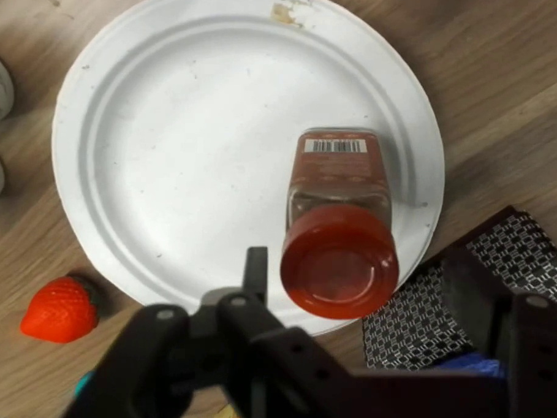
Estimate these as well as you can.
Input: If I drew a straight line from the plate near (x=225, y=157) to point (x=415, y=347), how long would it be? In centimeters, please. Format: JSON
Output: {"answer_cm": 14.8}
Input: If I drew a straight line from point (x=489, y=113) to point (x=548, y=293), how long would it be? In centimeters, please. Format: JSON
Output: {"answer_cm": 9.4}
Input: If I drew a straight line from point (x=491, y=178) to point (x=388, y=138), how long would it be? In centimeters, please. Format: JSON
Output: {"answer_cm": 6.7}
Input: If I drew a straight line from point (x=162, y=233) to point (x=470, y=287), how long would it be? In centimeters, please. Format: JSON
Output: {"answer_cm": 20.2}
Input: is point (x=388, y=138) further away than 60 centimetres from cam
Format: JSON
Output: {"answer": false}
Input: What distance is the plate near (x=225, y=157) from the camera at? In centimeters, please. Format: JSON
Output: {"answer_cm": 26.3}
